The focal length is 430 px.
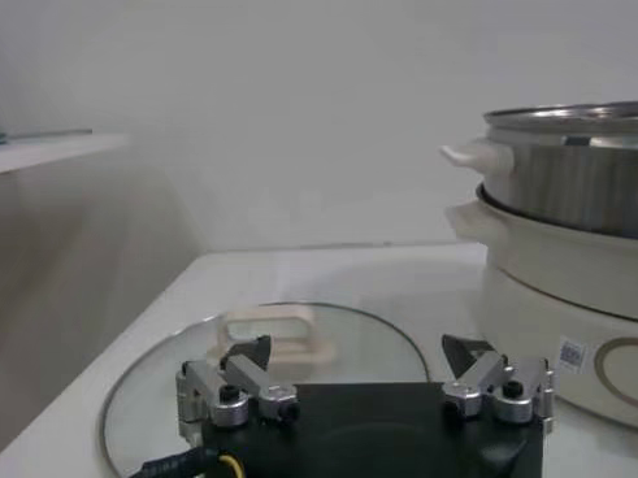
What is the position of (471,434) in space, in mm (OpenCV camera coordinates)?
(49, 63, 135)

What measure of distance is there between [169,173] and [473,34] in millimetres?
516

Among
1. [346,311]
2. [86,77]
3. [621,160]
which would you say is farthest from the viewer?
[86,77]

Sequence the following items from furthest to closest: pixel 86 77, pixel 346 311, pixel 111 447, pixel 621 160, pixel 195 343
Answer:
pixel 86 77 > pixel 346 311 > pixel 195 343 > pixel 111 447 > pixel 621 160

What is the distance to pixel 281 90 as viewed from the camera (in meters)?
0.66

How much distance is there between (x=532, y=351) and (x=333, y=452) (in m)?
0.26

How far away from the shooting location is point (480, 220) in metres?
0.35

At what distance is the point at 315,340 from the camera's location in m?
0.37

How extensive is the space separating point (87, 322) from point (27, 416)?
27.3cm

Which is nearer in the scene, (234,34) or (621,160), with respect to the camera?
(621,160)

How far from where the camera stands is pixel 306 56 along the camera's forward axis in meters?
0.64

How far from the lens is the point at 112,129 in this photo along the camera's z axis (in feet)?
2.27

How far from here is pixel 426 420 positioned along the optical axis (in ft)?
0.47

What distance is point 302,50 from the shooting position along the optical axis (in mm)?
637

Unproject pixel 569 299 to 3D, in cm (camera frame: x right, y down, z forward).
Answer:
(18.0, 4.3, 29.7)

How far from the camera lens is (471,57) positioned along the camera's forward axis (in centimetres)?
62.2

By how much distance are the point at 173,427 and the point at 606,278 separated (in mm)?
336

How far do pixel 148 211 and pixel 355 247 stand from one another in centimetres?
35.4

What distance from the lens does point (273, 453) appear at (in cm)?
13.1

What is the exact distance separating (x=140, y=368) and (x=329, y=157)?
0.41 m

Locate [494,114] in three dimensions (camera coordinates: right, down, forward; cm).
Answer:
(16.9, -12.0, 40.5)

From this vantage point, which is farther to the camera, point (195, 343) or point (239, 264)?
point (239, 264)

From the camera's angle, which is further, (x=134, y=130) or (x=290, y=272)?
(x=134, y=130)
